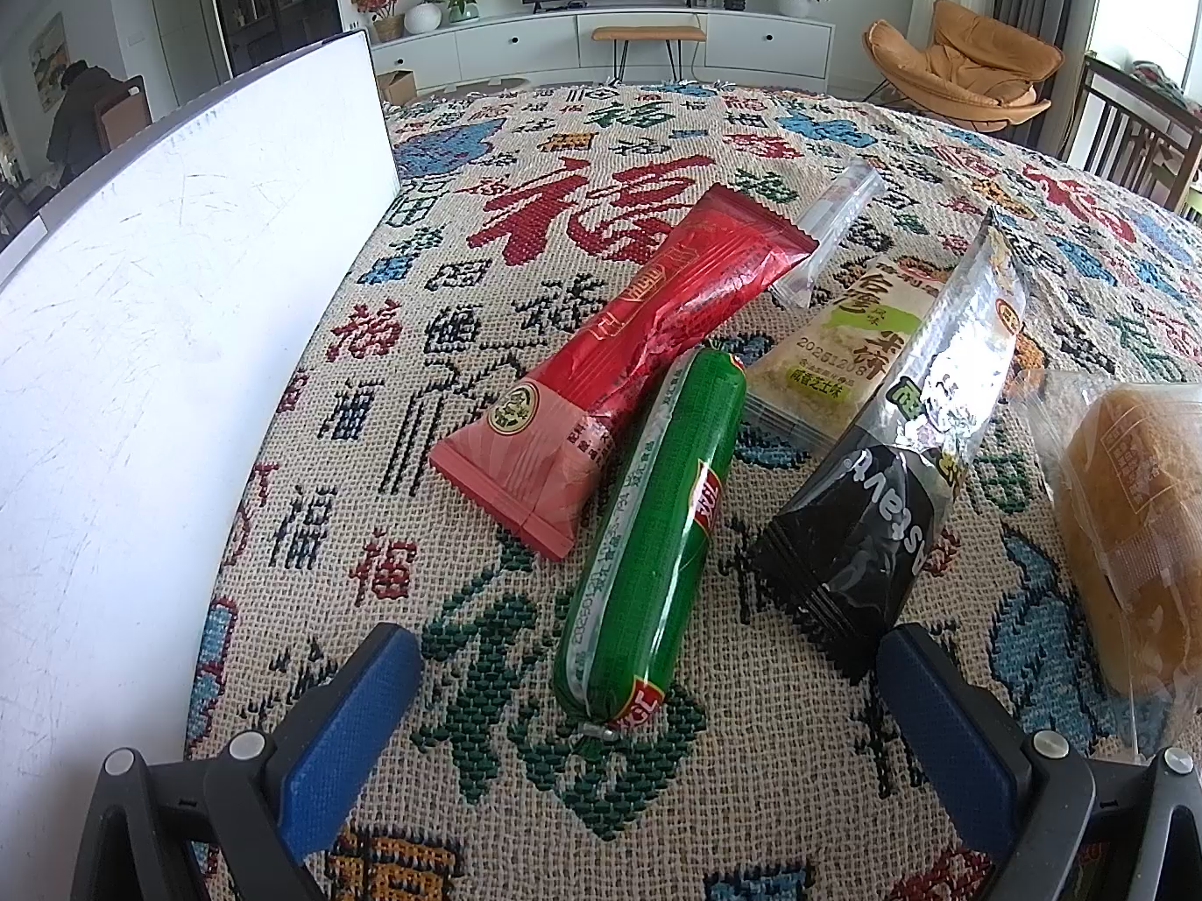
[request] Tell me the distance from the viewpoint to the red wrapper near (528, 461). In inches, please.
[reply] It's 4.8 in away.
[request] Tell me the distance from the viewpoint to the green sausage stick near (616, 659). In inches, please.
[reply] It's 3.6 in away.
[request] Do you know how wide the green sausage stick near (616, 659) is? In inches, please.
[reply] Maybe 0.8 in.
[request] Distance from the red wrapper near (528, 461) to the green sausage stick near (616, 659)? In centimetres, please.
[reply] Around 5.1 cm, point to point.
